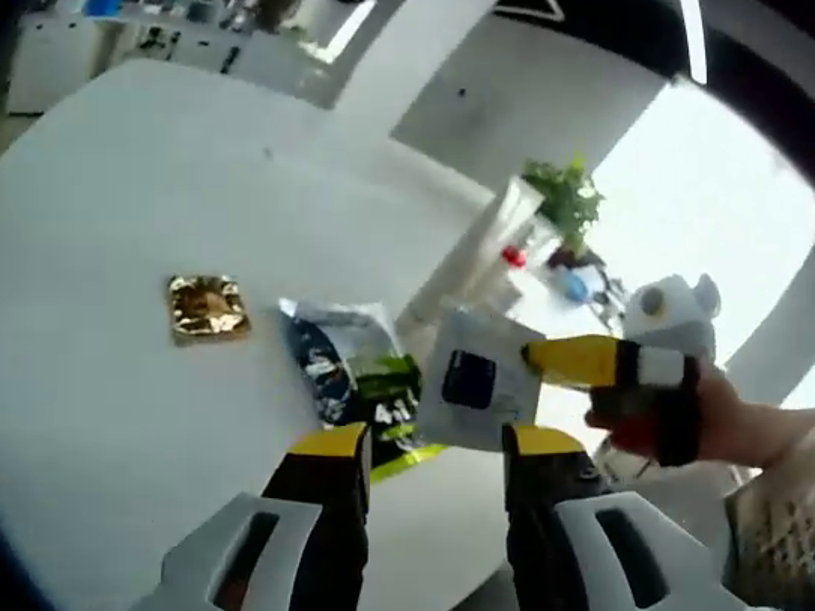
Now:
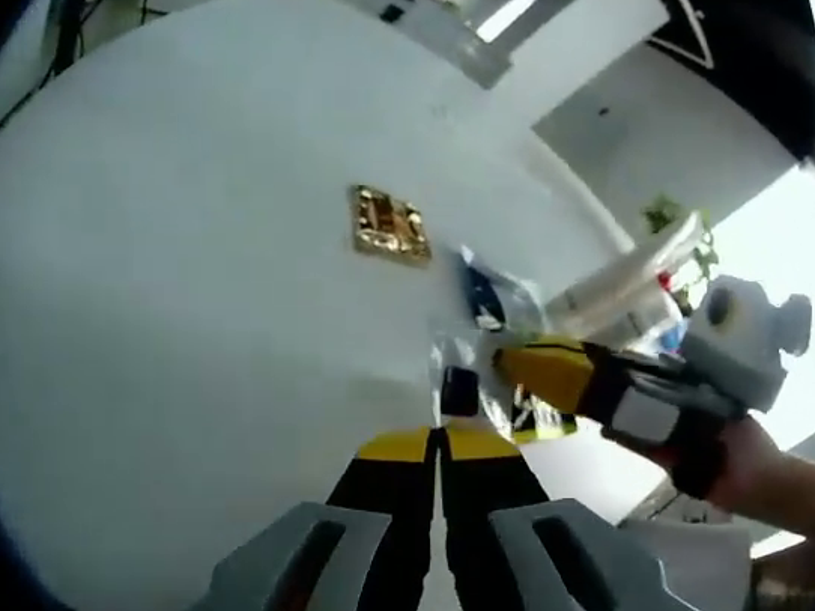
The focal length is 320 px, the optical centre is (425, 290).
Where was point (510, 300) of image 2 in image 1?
[346, 334]
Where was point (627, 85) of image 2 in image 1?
[480, 61]
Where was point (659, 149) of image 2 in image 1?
[524, 113]
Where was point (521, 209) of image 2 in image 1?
[361, 229]
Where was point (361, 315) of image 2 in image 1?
[190, 406]
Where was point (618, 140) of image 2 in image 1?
[482, 116]
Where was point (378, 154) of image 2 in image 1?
[191, 234]
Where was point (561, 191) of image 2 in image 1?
[418, 189]
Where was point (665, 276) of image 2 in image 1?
[511, 251]
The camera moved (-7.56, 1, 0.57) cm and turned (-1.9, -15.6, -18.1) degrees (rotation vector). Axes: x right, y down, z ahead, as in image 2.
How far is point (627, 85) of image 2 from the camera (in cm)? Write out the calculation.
In image 1: (480, 61)
Lens distortion: too large to triangulate
Depth by eye: about 217.3 cm
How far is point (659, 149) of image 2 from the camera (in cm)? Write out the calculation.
In image 1: (524, 113)
Lens distortion: too large to triangulate
Depth by eye: about 204.7 cm
